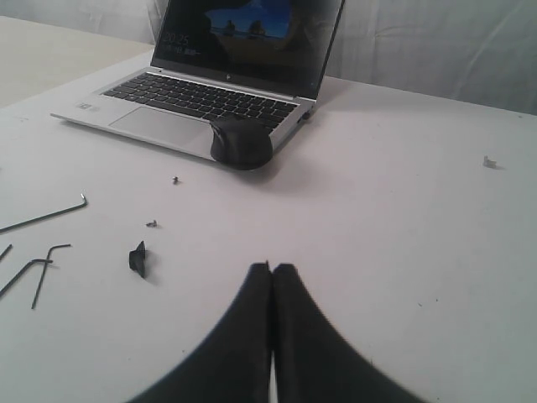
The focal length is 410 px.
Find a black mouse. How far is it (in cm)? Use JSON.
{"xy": [241, 147], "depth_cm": 44.0}
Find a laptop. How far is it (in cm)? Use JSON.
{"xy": [248, 59], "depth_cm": 63.8}
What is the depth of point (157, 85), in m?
0.63
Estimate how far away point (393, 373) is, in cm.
27.3
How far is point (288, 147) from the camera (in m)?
0.52
